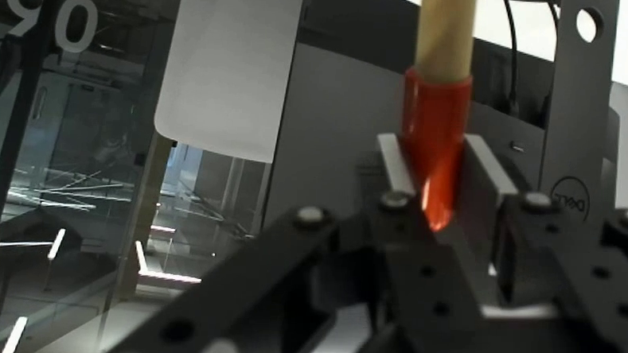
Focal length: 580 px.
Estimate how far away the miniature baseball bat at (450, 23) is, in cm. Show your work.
Actual span ≈ 1.5 cm
Opposite edges: (418, 21), (473, 26)
Apparent span = sqrt((473 - 418)^2 + (26 - 21)^2) = 55 px
Distance from the camera = focal length * actual span / apparent span = 580 * 1.5 / 55 = 15.8 cm
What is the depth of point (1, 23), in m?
4.46
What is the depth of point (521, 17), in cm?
105.8
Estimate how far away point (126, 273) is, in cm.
518.6
